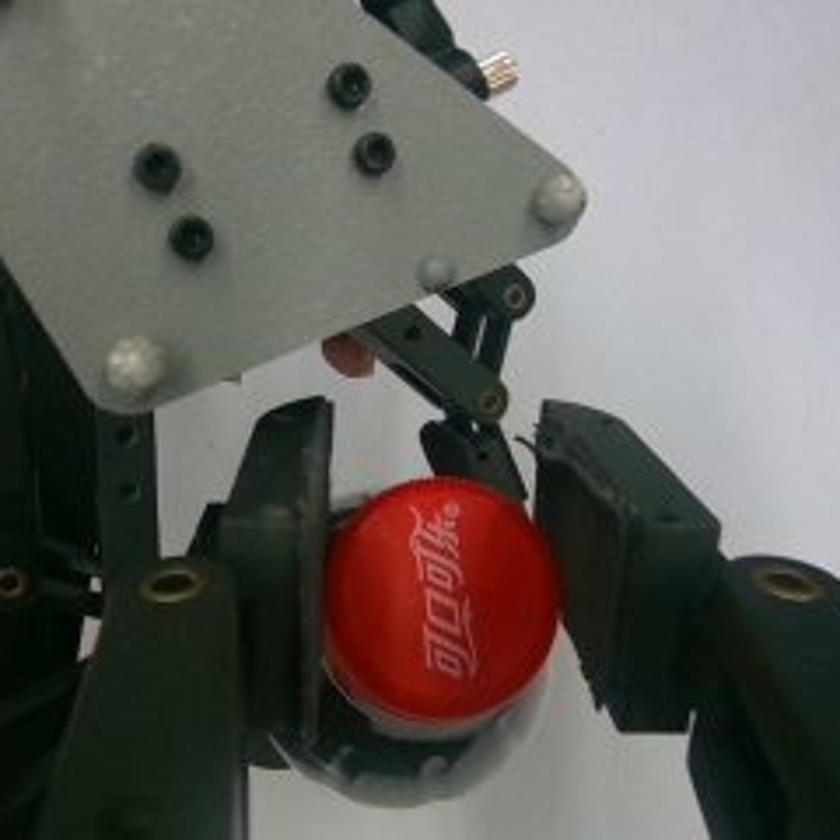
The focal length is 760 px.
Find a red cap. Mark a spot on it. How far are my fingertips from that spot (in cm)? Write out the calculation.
Where the fingertips would meet: pixel (426, 463), depth: about 11.2 cm
Red cap: pixel (442, 572), depth: about 8.7 cm
Ahead = object depth - fingertip depth = 8.7 - 11.2 = -2.5 cm
Right of the fingertips: about 0.0 cm
Down from the fingertips: about 1.1 cm
Straight-line distance = sqrt(ahead^2 + right^2 + down^2) = sqrt((-2.5)^2 + 0.0^2 + 1.1^2) = 2.7 cm
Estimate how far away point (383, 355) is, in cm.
15.7
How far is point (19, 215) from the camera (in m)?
0.074
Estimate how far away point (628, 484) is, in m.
0.081
